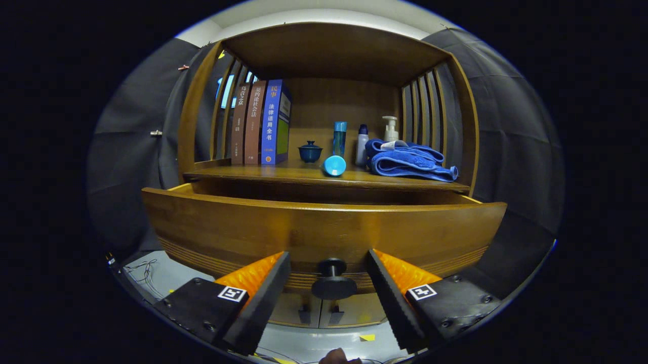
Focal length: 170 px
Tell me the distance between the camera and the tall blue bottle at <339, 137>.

approximately 0.443m

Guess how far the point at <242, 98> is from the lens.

approximately 0.326m

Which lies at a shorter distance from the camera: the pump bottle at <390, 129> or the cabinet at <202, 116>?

the pump bottle

